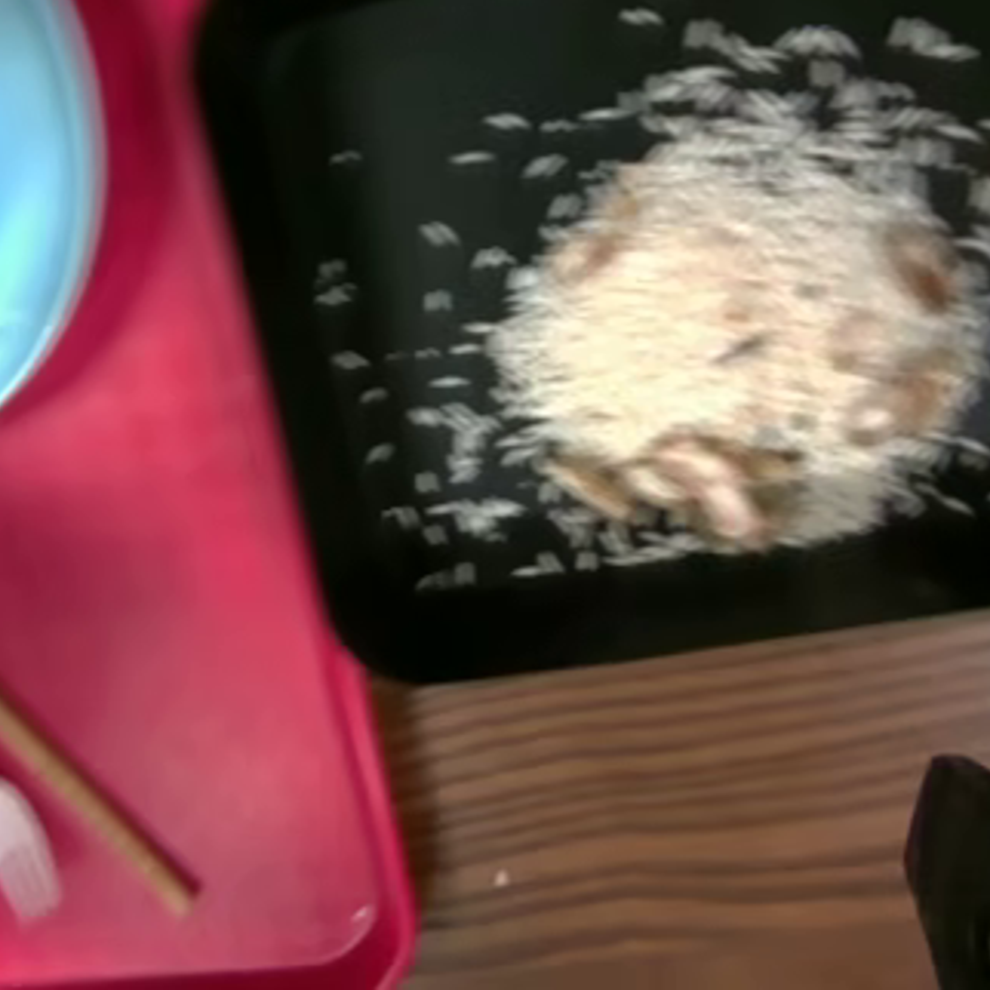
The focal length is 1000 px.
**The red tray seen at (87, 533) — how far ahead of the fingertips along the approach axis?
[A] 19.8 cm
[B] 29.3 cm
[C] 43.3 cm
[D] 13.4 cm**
[A] 19.8 cm

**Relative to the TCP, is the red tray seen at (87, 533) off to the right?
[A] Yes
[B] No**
[B] No

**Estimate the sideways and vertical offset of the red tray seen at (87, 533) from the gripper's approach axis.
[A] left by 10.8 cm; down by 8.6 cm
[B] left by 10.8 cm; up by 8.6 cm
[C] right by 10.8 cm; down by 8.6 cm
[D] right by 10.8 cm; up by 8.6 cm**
[A] left by 10.8 cm; down by 8.6 cm

